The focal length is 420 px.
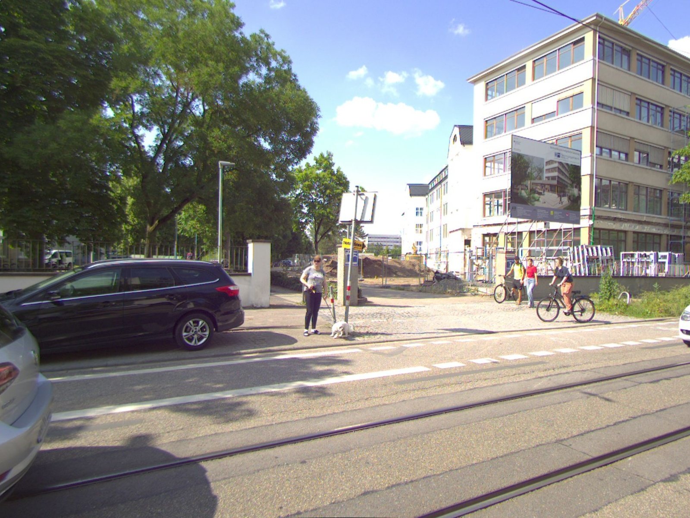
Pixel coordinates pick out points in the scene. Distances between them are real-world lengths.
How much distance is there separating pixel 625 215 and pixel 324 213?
27394 millimetres

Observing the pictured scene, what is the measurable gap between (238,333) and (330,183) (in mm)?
36396

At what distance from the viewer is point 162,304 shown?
23.0ft

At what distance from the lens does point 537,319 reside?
1204 centimetres

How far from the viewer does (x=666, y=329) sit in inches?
404

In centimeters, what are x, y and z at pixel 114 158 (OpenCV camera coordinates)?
(-840, -350, 1552)

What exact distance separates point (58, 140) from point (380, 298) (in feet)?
40.2

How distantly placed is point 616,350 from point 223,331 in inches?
292

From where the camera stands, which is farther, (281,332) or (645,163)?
(645,163)

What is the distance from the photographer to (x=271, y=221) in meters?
20.8

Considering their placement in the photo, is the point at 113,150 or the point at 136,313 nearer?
the point at 136,313

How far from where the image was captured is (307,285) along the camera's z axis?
883 cm

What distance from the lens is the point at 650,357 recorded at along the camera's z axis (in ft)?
22.7

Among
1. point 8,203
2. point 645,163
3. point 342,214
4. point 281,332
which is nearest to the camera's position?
point 281,332

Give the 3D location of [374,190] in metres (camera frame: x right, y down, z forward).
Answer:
(0.66, -1.50, 9.63)

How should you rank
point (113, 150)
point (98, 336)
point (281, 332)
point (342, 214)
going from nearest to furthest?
point (98, 336) → point (281, 332) → point (342, 214) → point (113, 150)

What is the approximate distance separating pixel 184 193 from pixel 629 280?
2323cm

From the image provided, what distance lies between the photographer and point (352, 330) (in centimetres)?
921

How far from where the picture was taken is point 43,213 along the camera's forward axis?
1659 centimetres

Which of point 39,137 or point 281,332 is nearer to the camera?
point 281,332

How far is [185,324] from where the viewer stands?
7220mm

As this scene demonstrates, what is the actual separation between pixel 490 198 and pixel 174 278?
41.8 metres

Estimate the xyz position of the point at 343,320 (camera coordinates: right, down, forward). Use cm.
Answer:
(-3, 135, 968)
